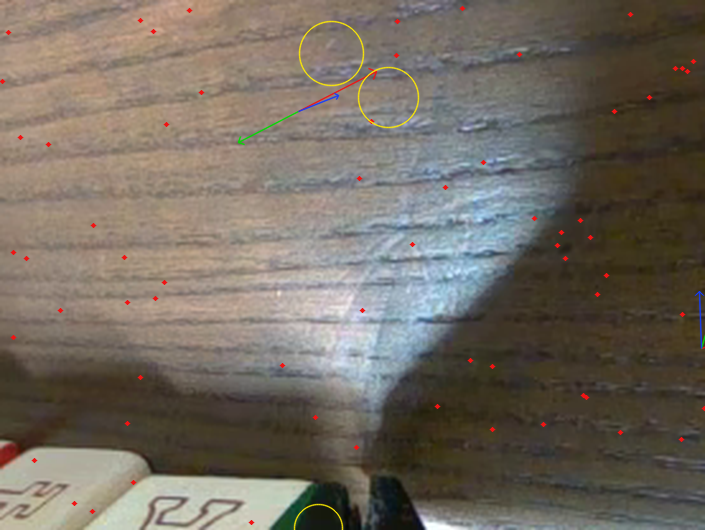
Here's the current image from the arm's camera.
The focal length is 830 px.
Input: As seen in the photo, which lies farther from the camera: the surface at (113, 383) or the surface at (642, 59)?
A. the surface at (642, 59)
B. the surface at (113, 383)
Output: B.
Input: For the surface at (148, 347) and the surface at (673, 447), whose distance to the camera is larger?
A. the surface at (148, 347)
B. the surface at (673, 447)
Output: A.
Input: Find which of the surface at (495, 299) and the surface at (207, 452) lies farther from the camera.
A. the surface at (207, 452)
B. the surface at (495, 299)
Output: A.
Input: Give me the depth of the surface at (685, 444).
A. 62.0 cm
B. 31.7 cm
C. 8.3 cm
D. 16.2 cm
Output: C.
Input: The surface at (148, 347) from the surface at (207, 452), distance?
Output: 1.7 cm
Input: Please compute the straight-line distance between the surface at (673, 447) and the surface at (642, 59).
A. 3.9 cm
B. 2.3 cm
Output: A.
